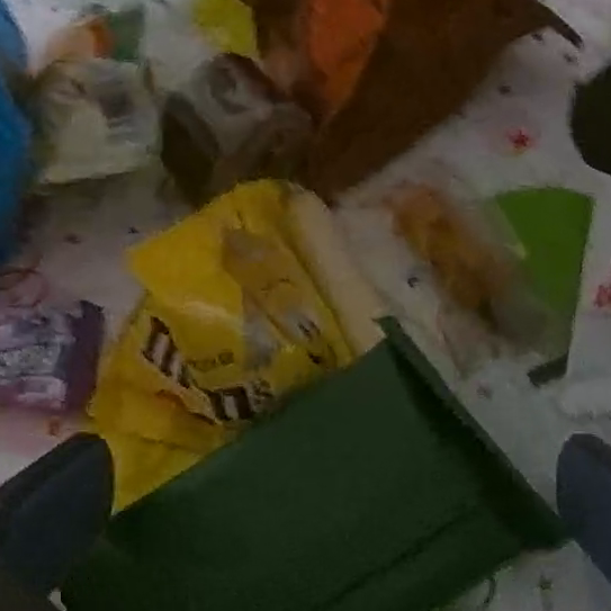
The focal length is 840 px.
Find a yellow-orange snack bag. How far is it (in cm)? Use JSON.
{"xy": [230, 325], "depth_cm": 14.7}
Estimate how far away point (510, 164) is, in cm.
20.5
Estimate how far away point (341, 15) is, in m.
0.195
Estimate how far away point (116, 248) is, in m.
0.201
